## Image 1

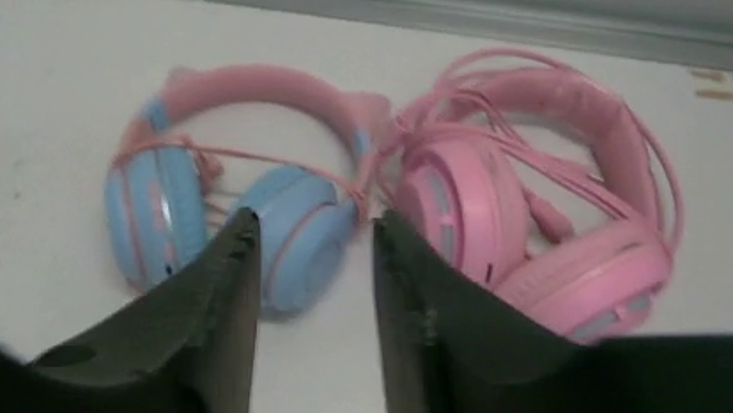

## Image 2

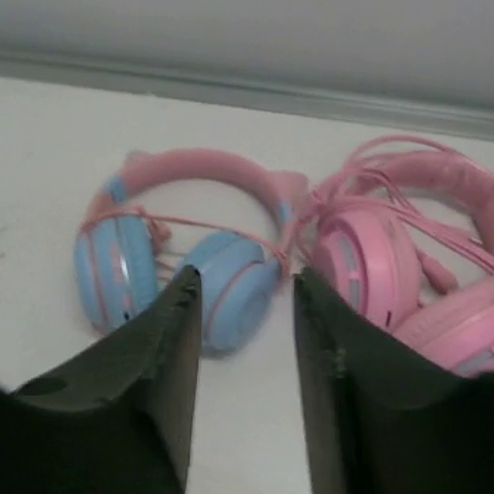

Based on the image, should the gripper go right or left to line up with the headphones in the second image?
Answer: left
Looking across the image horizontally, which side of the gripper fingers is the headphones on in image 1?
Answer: left
